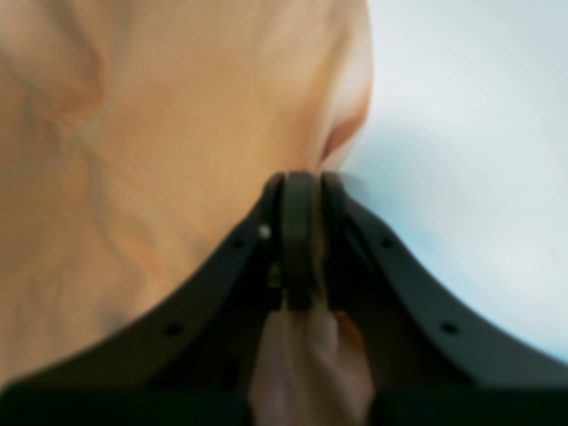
depth at the point at (121, 191) - 14.4 centimeters.
the point at (255, 80) observed depth - 13.1 centimeters.
camera-to-point at (190, 72) distance - 13.8 centimeters.
the point at (480, 58) / the point at (255, 80) distance - 8.3 centimeters.
the point at (480, 58) distance to camera - 10.6 centimeters.
spatial distance the point at (121, 191) to the point at (491, 63) - 15.1 centimeters.
the point at (374, 207) depth from viewpoint - 11.2 centimeters.
